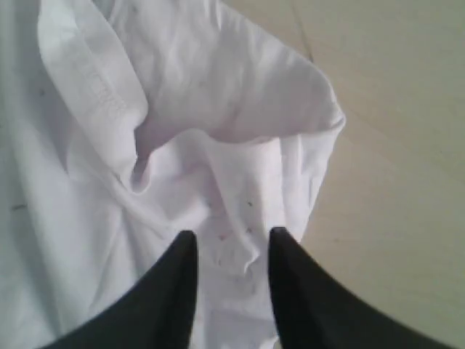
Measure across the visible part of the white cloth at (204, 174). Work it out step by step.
Physical span ≈ 17.5 cm
Opposite edges: (19, 174), (323, 174)
Span in pixels = 323 − 19 = 304 px
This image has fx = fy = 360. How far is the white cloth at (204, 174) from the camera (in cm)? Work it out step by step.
Depth = focal length × physical span / span in pixels = 360 × 17.5 / 304 = 20.7 cm
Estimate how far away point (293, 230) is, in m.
0.19
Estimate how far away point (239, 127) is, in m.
0.19
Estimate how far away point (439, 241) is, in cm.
18.8
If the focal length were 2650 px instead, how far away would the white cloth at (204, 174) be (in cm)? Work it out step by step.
Depth = focal length × physical span / span in pixels = 2650 × 17.5 / 304 = 152.5 cm
